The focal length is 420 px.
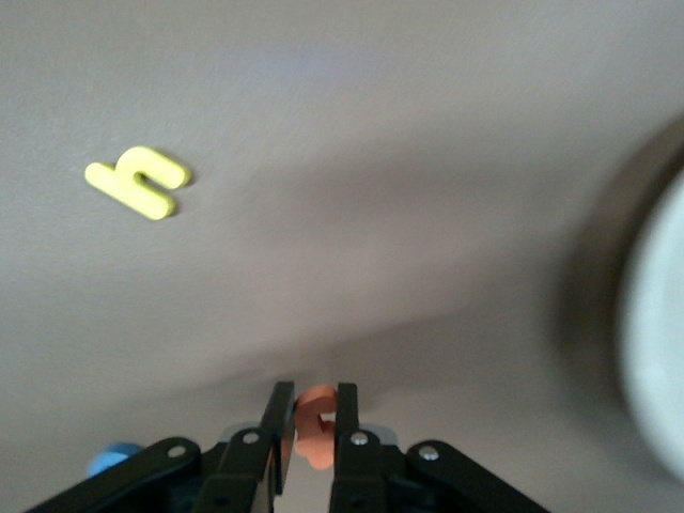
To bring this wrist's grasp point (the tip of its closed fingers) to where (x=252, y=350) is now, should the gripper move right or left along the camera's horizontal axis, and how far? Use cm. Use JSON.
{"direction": "left", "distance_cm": 3.1}

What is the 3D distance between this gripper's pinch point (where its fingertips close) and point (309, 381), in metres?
0.027

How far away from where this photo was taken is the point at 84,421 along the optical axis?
0.192 meters

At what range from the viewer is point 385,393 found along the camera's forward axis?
0.633 ft

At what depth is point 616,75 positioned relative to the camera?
0.535 feet

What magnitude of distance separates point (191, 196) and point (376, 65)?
0.298 ft

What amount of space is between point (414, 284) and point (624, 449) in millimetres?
137

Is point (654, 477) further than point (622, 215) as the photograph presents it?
Yes

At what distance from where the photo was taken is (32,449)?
0.639ft

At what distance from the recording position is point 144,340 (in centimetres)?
18.4

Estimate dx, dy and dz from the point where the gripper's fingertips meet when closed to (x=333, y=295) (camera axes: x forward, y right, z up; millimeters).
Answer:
(17, 6, 43)

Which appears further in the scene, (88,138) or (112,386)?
(112,386)

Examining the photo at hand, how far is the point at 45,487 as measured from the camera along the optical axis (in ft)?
0.655

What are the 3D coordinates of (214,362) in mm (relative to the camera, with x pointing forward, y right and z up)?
(187, -59, -48)

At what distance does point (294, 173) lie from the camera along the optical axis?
0.555 feet

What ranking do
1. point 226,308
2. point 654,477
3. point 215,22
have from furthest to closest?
1. point 654,477
2. point 226,308
3. point 215,22

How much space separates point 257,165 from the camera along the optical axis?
0.551 feet

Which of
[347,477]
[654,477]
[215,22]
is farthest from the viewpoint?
[654,477]

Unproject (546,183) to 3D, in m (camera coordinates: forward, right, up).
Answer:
(0.172, 0.084, 0.031)

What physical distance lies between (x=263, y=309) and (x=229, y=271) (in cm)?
2.2

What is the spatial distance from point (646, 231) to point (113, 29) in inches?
9.10

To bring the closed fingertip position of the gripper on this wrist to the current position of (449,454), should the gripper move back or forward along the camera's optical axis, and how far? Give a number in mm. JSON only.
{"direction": "back", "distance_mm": 55}

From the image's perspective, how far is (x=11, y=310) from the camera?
0.179m

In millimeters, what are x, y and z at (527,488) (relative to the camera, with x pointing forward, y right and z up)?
(206, 92, -116)

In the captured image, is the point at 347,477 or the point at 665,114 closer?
the point at 347,477

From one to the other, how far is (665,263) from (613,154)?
1.90 inches

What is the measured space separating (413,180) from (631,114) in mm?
92
